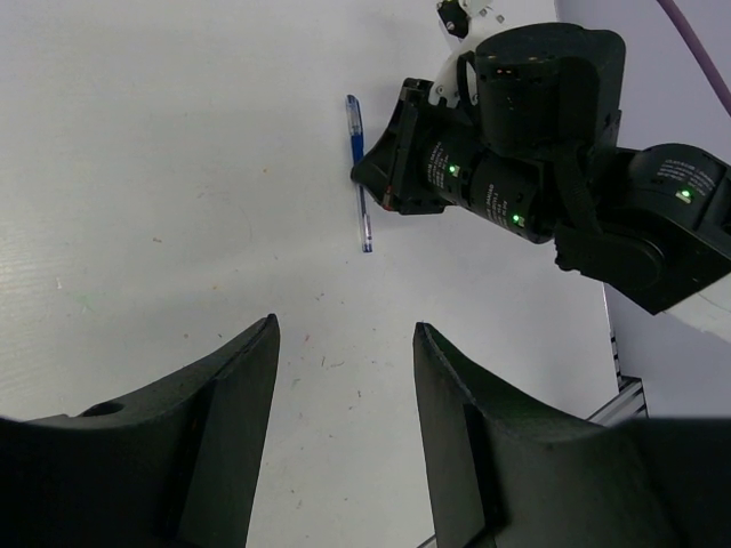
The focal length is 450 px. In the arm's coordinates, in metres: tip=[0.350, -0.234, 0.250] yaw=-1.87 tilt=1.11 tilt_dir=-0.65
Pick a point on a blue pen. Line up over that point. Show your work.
Blue pen: pixel (351, 103)
Spot straight below the gripper: (180, 327)
Gap right in the image ≈ 0.143 m
Gap up in the image ≈ 0.220 m
Image right, in the arm's axes = (cos(yaw), sin(yaw)) = (cos(-1.87), sin(-1.87)) = (-0.295, -0.956)
Image up, in the arm's axes = (-sin(yaw), cos(yaw)) = (0.956, -0.295)
Move = gap right × image right + gap up × image up = 0.143 × (-0.295, -0.956) + 0.220 × (0.956, -0.295) = (0.168, -0.202) m
Target = tip + move = (0.350, -0.234) + (0.168, -0.202) = (0.518, -0.436) m
Length of the move = √(0.168² + (-0.202)²) = 0.263 m
Lined up before the move (within 0.02 m)? 0.263 ≥ 0.02, so no
